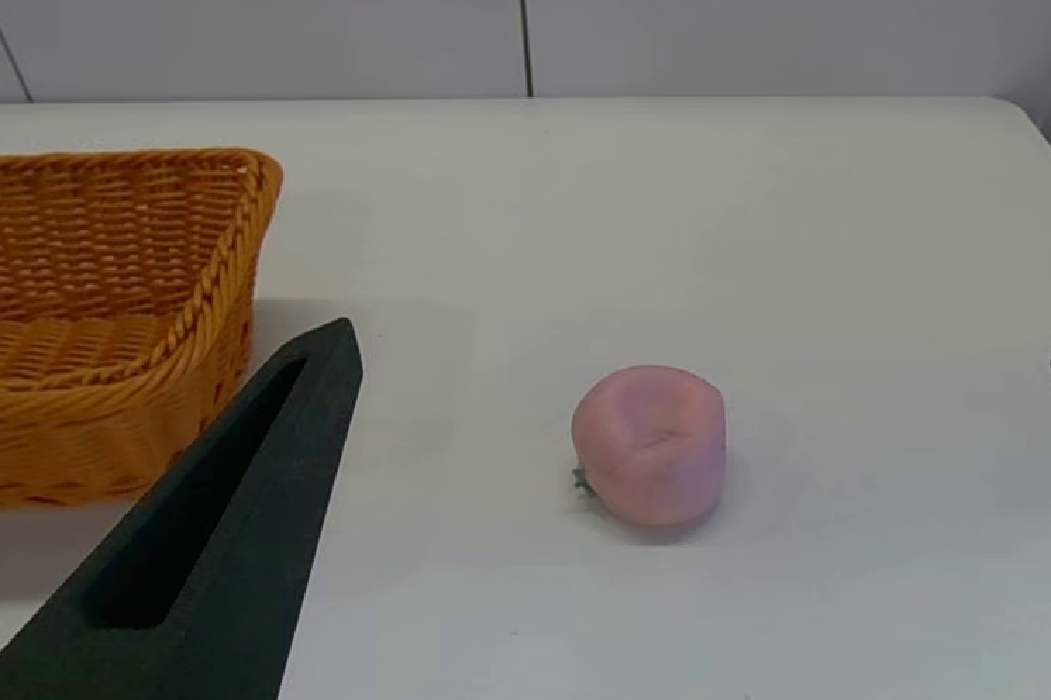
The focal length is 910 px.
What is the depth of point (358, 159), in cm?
64.4
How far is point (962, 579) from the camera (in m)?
0.344
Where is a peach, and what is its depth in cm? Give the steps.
Position in the image: (648, 423)
Edge pixels: (648, 365), (648, 526)
Apparent span = 526 - 365 = 161 px
True span ≈ 6.3 cm
Distance = focal length × true span / apparent span = 910 × 6.3 / 161 = 35.6 cm
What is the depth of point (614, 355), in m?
0.458
